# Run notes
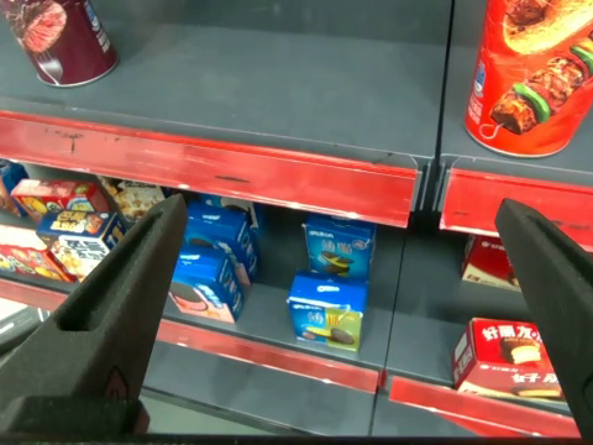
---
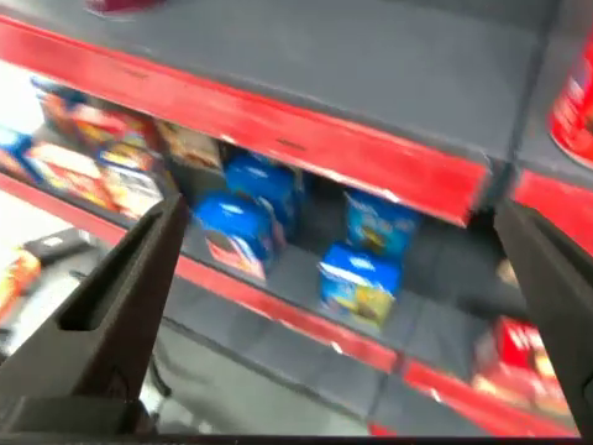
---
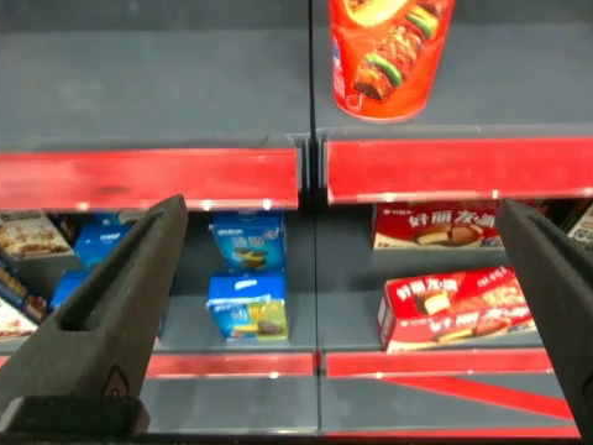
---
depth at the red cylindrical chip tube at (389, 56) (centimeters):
23.5
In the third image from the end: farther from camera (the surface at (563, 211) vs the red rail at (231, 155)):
red rail at (231, 155)
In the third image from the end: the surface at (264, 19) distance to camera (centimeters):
38.6
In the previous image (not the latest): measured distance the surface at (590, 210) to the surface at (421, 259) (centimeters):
43.9
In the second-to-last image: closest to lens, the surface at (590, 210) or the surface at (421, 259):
surface at (590, 210)
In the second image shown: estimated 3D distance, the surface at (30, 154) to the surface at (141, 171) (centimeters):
30.8
